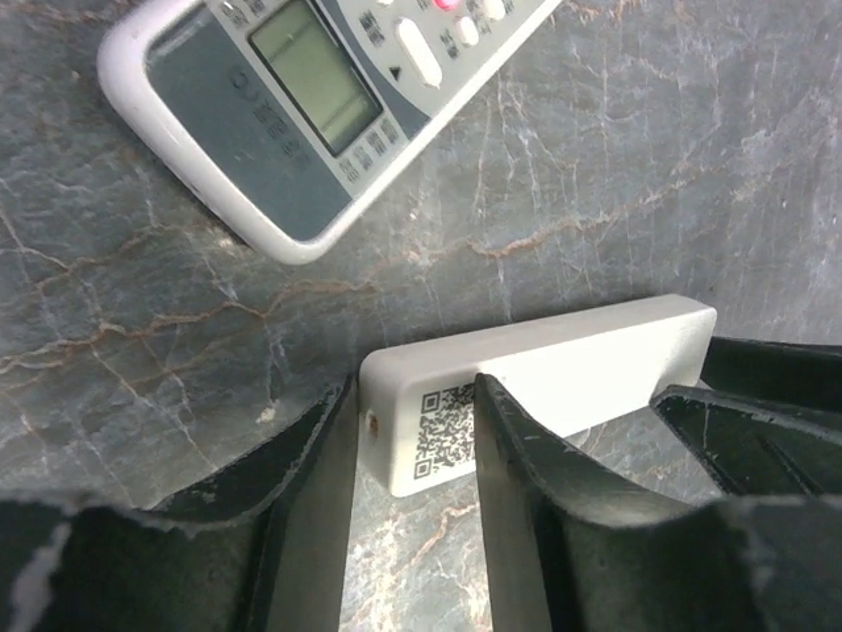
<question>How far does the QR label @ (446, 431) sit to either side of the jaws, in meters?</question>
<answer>0.008 m to the right</answer>
